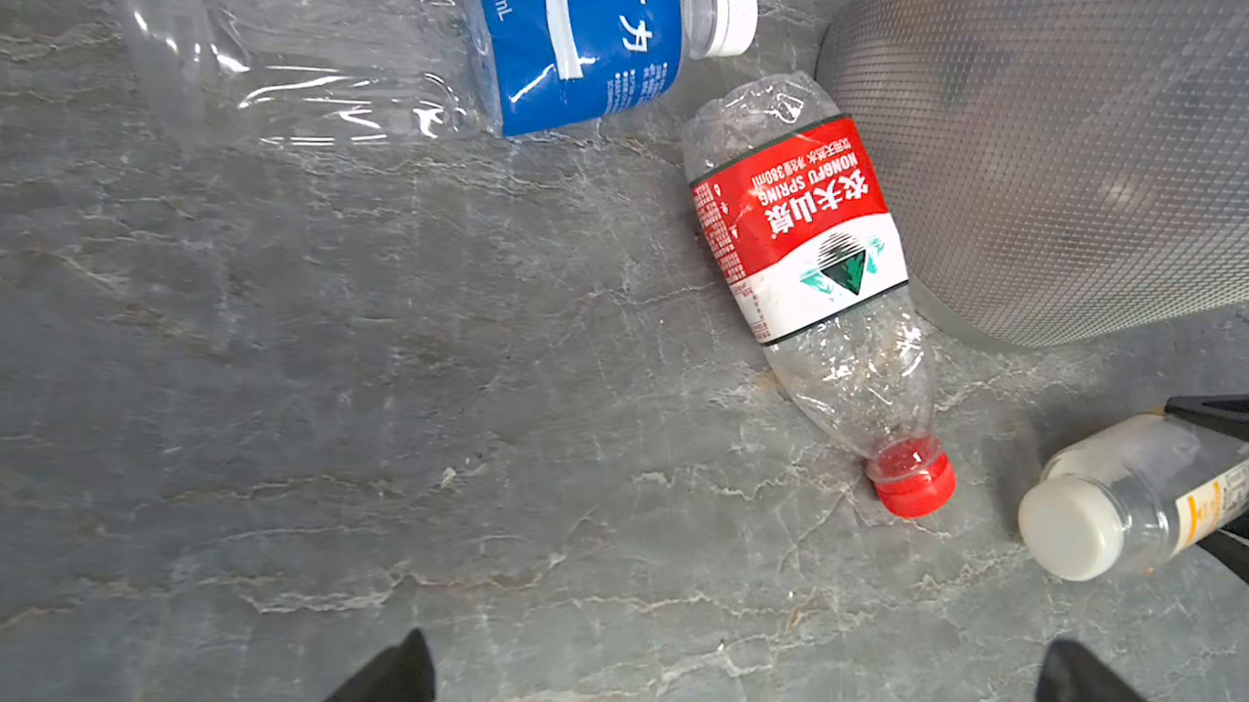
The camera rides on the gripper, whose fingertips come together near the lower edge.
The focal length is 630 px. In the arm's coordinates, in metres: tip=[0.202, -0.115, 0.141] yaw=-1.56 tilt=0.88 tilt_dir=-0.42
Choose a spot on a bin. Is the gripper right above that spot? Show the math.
Bin: pixel (1216, 65)
Where the gripper would land: (529, 614)
Gap right in the picture ≈ 0.142 m
Gap up in the picture ≈ 0.135 m
Picture right, in the arm's axes = (cos(yaw), sin(yaw)) = (cos(-1.56), sin(-1.56)) = (0.011, -1.000)
Picture up, in the arm's axes = (-sin(yaw), cos(yaw)) = (1.000, 0.011)
Move = gap right × picture right + gap up × picture up = 0.142 × (0.011, -1.000) + 0.135 × (1.000, 0.011) = (0.137, -0.141) m
Goal = tip + move = (0.202, -0.115) + (0.137, -0.141) = (0.339, -0.256) m
Length of the move = √(0.137² + (-0.141)²) = 0.197 m
Lined up (within 0.02 m)? 0.197 ≥ 0.02, so no
